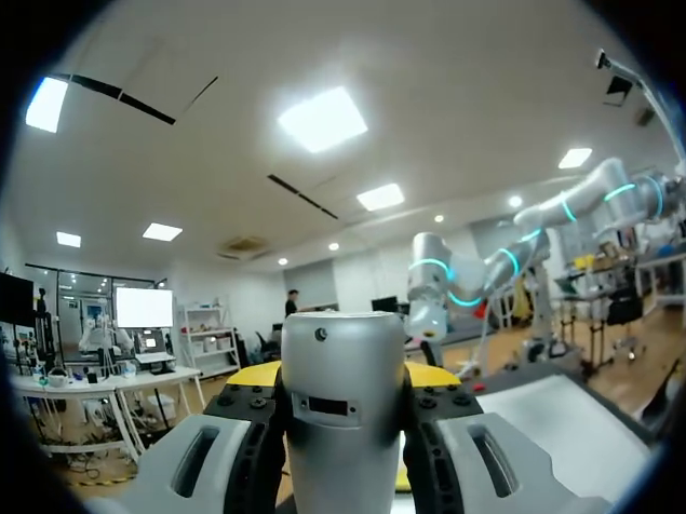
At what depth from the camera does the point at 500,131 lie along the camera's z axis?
6.207 ft

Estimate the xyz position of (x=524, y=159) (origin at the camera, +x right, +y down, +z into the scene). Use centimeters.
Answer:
(268.2, -150.0, 237.9)

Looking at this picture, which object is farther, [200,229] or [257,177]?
[200,229]

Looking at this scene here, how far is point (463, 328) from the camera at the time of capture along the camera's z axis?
1.679 m

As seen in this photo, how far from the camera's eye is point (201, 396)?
1.363 metres

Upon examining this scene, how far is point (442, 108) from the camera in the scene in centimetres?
167.4

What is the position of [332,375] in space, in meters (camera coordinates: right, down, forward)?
(-0.004, 0.041, 0.072)

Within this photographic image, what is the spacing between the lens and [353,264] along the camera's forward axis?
18.648 feet

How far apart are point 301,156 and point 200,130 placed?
108.2 cm

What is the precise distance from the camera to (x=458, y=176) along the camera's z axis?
2.921 m

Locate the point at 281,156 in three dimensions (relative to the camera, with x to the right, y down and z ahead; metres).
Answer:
(-0.626, -1.029, 2.111)

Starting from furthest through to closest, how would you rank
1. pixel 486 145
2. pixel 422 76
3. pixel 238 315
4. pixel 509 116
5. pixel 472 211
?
1. pixel 238 315
2. pixel 472 211
3. pixel 486 145
4. pixel 509 116
5. pixel 422 76

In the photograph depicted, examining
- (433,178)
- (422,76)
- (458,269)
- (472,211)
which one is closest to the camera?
(458,269)

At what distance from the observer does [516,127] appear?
178.6cm

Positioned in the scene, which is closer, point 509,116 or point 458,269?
point 458,269

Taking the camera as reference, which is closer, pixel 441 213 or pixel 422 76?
pixel 422 76

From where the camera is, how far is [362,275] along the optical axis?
5560 millimetres

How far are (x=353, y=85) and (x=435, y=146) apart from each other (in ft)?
4.234

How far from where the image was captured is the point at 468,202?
3.734 m

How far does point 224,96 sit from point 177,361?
4743 millimetres

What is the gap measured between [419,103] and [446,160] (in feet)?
3.655

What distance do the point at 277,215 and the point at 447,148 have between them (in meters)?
2.559

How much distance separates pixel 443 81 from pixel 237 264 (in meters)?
5.524
